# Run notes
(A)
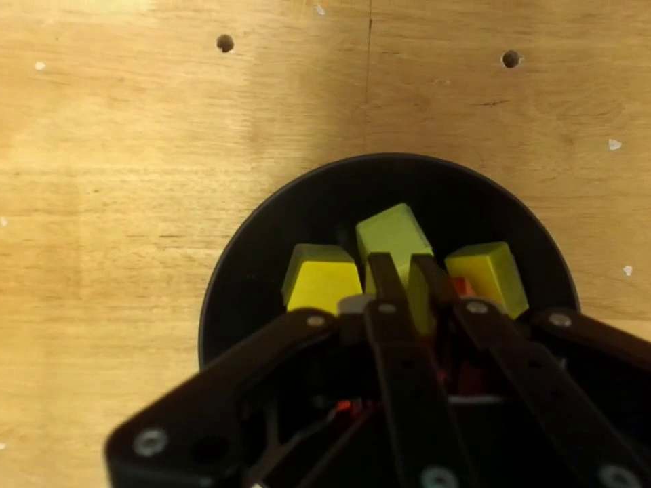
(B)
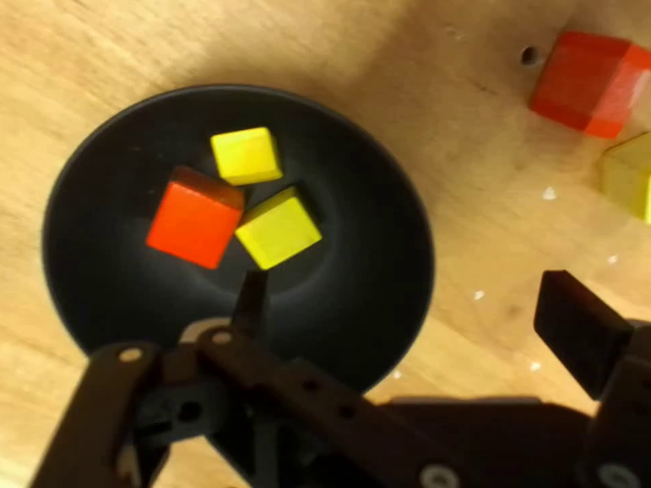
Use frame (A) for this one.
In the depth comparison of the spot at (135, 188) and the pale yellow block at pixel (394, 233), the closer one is the pale yellow block at pixel (394, 233).
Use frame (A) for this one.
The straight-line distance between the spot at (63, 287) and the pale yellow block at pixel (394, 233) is 18.8 cm.
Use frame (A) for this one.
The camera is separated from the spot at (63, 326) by 28.1 cm.
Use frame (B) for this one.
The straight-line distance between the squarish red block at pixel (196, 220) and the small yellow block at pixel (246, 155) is 4.0 cm.
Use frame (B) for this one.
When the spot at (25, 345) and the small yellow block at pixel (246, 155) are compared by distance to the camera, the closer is the small yellow block at pixel (246, 155).
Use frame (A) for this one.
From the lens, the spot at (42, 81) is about 27.4 cm away.
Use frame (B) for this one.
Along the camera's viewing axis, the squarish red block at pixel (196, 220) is 24.1 cm out.
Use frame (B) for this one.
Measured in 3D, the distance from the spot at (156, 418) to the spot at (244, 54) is 18.5 cm.
